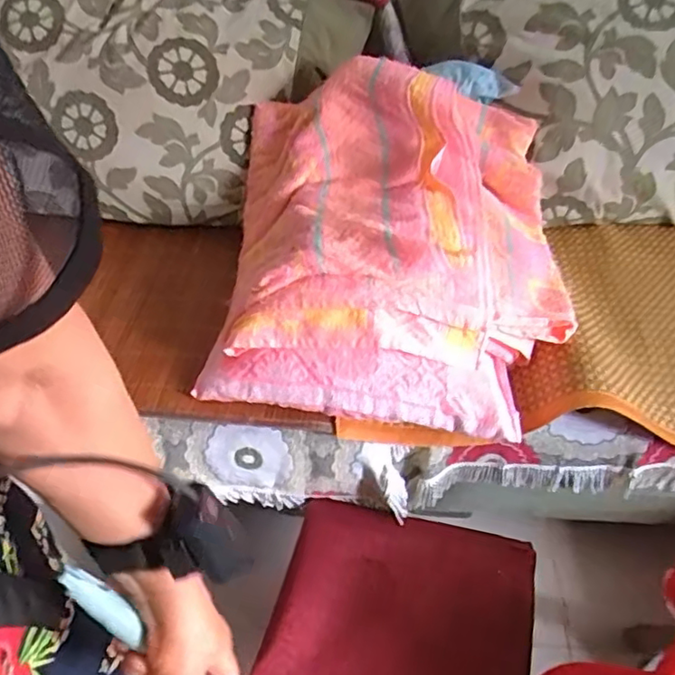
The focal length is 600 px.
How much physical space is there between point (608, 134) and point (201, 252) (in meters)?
0.696

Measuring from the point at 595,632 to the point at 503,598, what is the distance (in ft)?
1.446

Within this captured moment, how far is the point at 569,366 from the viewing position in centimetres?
80.8

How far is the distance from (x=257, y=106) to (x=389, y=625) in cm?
80.1

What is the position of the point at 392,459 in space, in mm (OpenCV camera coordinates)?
(78, 172, 854)

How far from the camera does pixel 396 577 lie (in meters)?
0.818

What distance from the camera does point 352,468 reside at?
33.07 inches

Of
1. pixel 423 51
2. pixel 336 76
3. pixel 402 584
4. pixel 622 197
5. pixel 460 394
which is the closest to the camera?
pixel 460 394

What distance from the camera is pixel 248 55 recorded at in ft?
3.155

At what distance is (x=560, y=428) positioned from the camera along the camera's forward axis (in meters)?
0.824

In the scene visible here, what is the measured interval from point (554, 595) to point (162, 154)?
103.6 centimetres

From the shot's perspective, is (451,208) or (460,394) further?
(451,208)

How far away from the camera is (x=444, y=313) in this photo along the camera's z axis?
0.772m

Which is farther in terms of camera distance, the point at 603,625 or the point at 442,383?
the point at 603,625

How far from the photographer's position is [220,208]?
1.032 metres

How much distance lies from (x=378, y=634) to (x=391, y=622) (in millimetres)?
22

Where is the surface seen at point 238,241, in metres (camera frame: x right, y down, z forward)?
(-0.173, -0.168, 1.050)

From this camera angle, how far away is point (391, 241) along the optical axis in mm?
782

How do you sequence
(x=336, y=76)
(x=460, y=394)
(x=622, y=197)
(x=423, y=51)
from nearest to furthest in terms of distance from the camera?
(x=460, y=394), (x=336, y=76), (x=622, y=197), (x=423, y=51)

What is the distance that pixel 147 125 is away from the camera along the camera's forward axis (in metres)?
0.985

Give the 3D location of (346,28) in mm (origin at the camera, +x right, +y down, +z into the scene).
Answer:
(14, -512, 999)

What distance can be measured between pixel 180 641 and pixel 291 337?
42.4 centimetres
